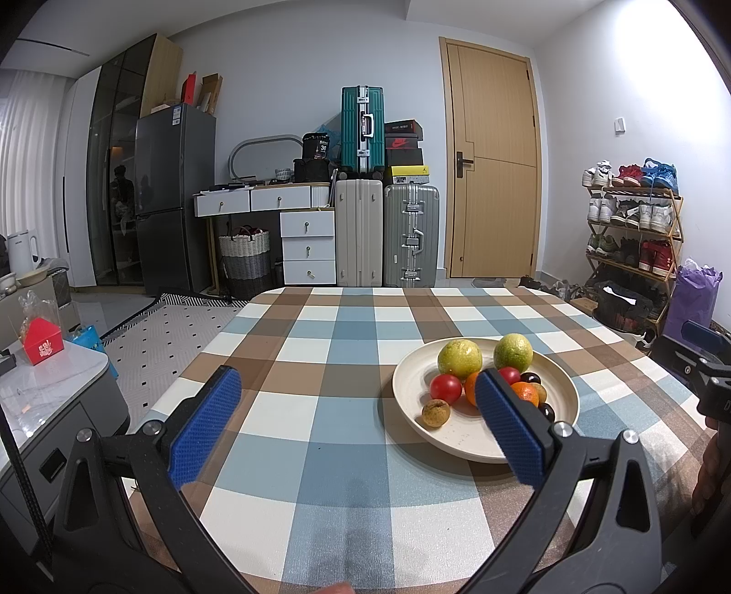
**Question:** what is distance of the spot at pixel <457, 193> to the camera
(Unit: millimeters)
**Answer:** 2115mm

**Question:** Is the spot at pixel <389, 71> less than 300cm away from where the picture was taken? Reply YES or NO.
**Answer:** YES

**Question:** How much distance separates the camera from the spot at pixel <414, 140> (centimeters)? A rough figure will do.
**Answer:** 170cm

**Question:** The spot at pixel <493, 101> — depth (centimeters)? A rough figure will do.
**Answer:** 185cm

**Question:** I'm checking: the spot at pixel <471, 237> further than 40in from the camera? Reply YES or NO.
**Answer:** YES

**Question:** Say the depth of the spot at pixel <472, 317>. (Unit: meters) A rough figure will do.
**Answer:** 0.47m

